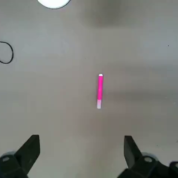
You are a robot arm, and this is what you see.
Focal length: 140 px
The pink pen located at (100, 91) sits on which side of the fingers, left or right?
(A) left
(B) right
(B) right
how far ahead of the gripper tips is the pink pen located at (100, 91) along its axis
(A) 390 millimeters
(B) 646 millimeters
(A) 390 millimeters
